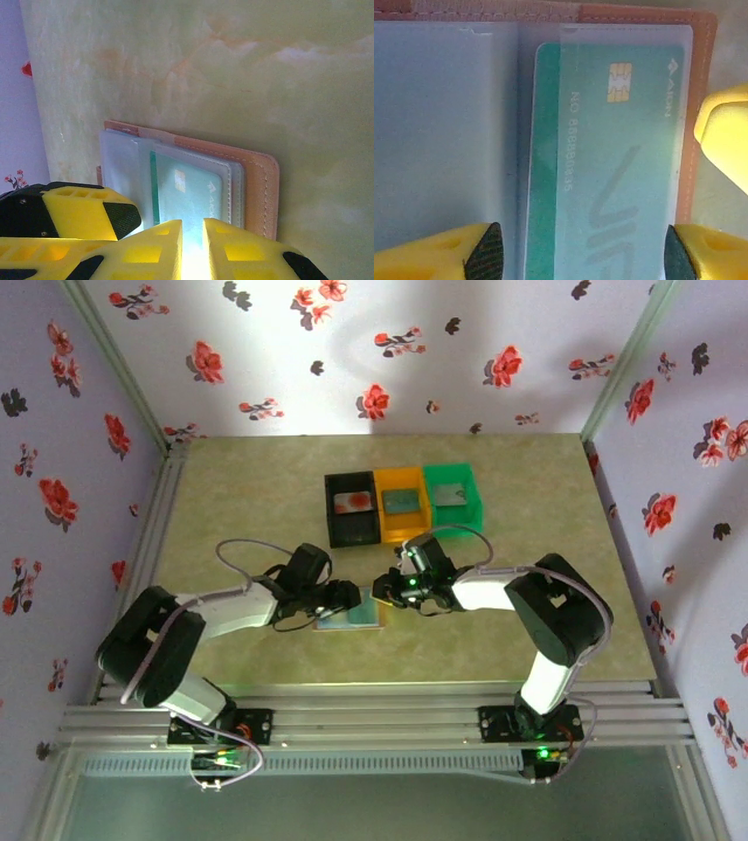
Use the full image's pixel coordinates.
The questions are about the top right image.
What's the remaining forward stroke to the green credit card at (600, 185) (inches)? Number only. 0.8
